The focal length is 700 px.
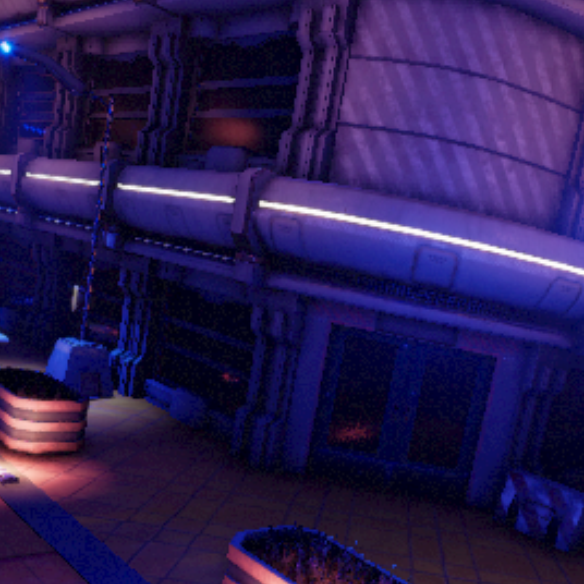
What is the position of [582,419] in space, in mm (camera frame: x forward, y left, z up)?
(13259, -5937, -2568)

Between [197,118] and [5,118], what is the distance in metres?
10.2

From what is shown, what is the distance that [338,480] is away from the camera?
1173 centimetres

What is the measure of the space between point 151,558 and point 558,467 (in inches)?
339

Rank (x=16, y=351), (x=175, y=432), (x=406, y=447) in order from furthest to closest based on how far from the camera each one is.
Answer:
1. (x=16, y=351)
2. (x=175, y=432)
3. (x=406, y=447)

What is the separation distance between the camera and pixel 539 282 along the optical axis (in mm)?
10000

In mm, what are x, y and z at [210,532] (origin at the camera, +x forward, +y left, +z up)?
(8663, 993, -3011)

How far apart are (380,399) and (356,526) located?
2690 millimetres

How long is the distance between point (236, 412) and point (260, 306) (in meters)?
1.90

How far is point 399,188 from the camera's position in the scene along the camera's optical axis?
11.0 meters

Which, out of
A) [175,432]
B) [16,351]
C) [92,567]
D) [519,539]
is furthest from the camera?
[16,351]

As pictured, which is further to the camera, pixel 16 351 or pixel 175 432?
pixel 16 351

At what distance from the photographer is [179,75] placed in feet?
51.6

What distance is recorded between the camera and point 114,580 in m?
7.06

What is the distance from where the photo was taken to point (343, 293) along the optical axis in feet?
35.0

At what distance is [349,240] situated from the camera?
1032 cm

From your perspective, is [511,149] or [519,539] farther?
[511,149]

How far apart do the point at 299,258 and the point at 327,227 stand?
83 centimetres

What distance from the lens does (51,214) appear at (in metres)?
18.9

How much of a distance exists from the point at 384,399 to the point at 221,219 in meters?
3.94

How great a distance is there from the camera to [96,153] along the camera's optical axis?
18.3 meters

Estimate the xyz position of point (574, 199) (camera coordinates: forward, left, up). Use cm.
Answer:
(1094, -453, 148)
